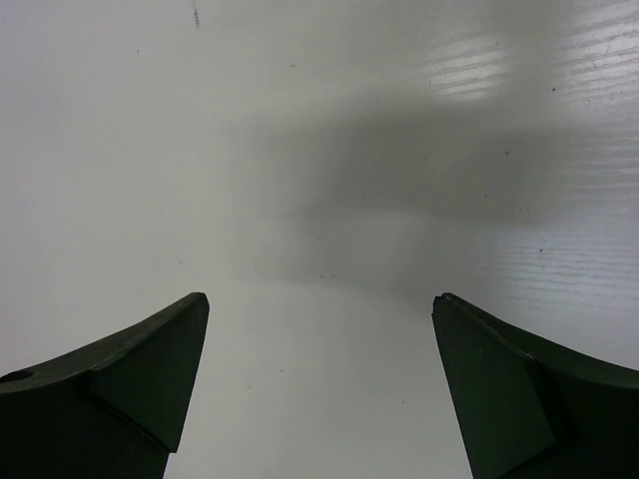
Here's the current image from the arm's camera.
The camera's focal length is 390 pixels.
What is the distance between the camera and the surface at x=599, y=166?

15.0 cm.

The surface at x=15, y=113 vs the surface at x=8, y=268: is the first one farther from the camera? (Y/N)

N.

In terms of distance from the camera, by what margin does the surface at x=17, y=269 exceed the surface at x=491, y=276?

18.4 cm.

